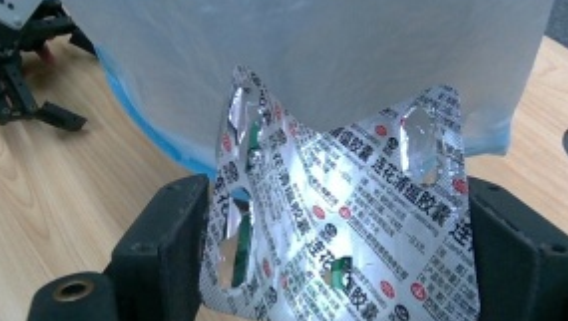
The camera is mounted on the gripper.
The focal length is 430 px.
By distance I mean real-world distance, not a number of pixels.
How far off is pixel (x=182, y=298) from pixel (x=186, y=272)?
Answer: 0.005 meters
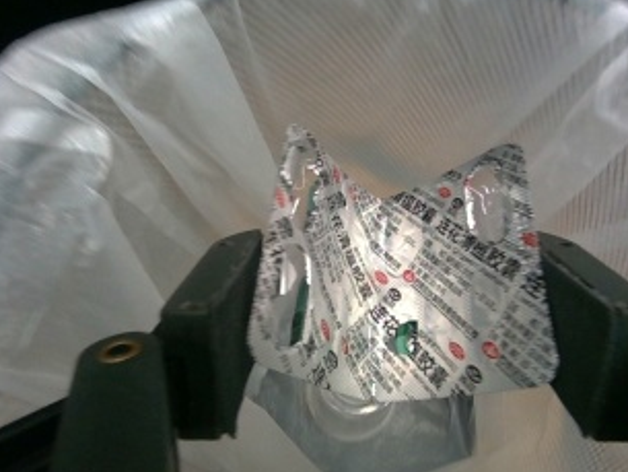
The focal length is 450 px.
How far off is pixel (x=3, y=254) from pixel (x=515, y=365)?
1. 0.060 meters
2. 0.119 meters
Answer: 2.
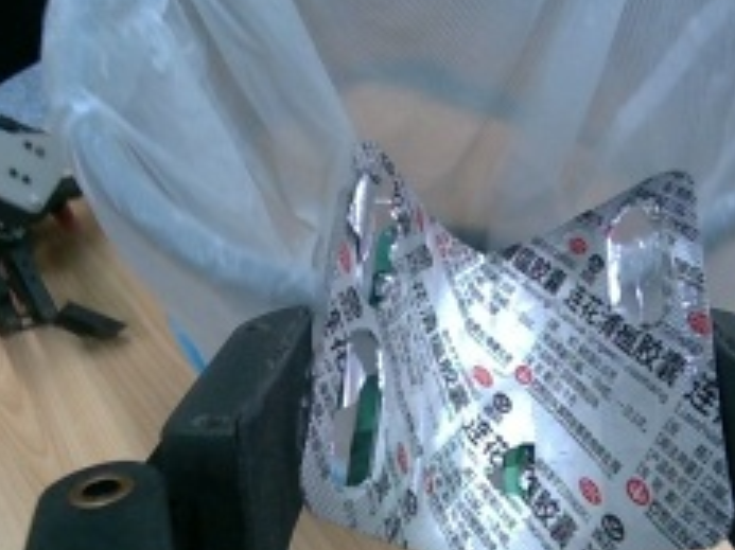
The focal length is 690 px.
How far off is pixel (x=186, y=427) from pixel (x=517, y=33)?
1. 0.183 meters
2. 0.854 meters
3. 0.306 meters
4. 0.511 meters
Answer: 3.
